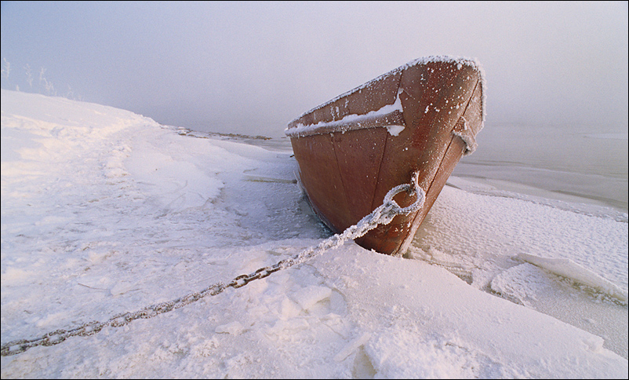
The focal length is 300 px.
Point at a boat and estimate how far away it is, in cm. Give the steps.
Position in the image: (388, 144)
Opposite edges: (313, 209), (481, 67)
Span in pixels = √((481 − 313)² + (209 − 67)²) = 220 px
True span ≈ 190.0 cm
Distance from the camera = focal length × true span ÷ span in pixels = 300 × 190.0 ÷ 220 = 259.1 cm
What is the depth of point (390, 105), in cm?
240.0
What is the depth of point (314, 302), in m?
1.979
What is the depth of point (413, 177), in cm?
245.8
